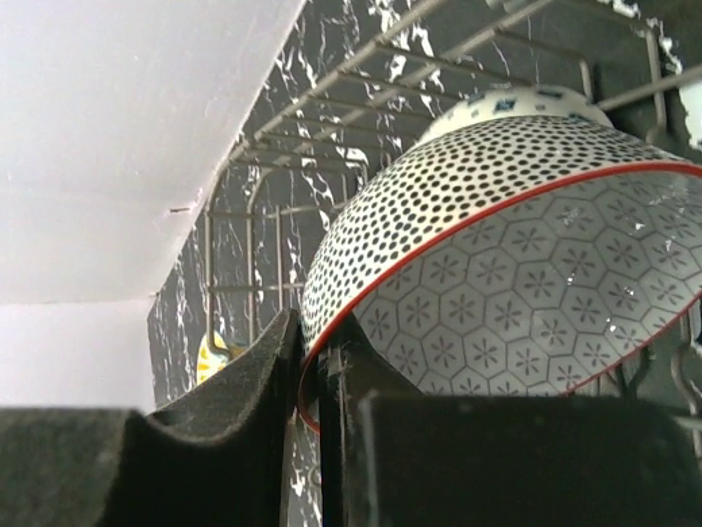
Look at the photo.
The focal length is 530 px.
Between the surface at (108, 369) and the surface at (658, 65), the one closer to the camera is the surface at (658, 65).
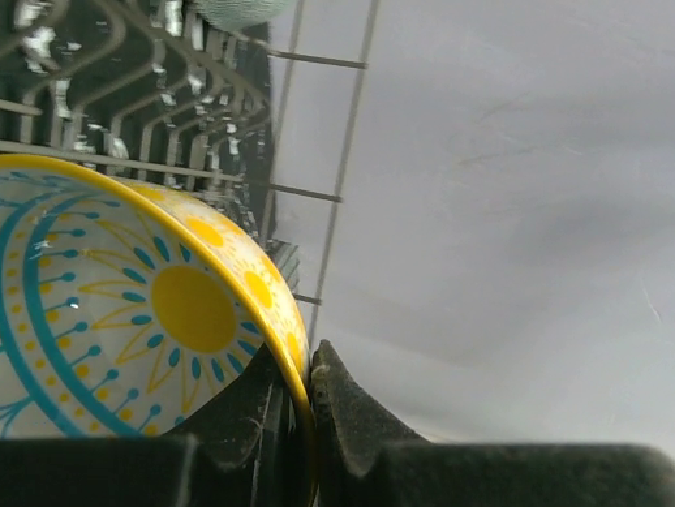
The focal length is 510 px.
Between the surface at (669, 383) and the surface at (563, 31), the one closer to the camera is the surface at (563, 31).
